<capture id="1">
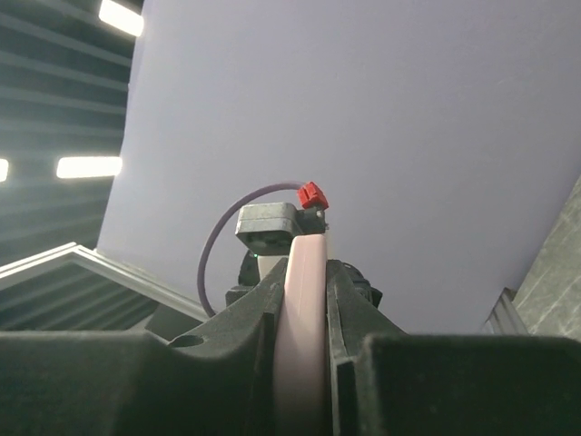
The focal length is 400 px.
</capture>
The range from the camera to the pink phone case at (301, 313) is 100 mm.
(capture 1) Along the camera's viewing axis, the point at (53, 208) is 2505 mm out.
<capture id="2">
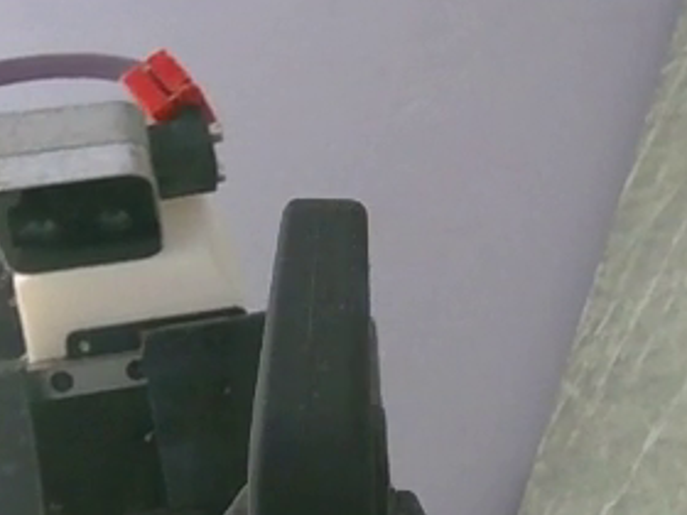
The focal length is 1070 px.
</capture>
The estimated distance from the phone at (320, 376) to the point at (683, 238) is 631 mm.
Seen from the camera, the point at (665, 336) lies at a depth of 678 mm.
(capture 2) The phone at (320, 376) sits 109 mm from the camera.
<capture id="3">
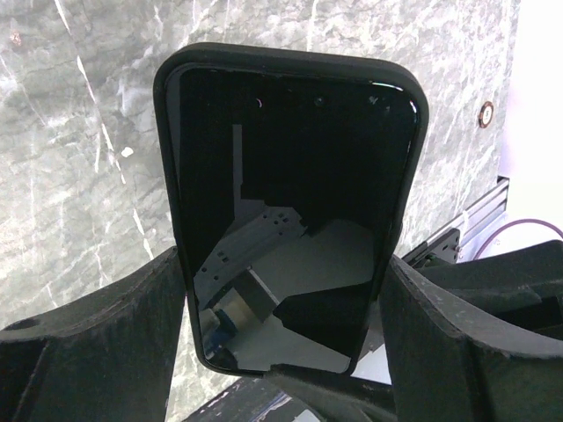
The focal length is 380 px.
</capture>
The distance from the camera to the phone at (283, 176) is 116 mm.
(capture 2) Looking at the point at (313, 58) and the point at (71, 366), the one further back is the point at (313, 58).
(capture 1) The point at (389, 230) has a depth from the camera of 757 mm.
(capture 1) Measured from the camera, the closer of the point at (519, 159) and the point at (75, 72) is the point at (519, 159).
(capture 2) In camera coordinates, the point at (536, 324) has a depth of 872 mm.
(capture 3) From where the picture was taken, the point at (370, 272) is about 136 mm away.
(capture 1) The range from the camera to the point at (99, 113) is 2508 mm.
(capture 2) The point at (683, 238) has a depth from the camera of 698 mm.
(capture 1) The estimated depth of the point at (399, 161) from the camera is 725 mm.
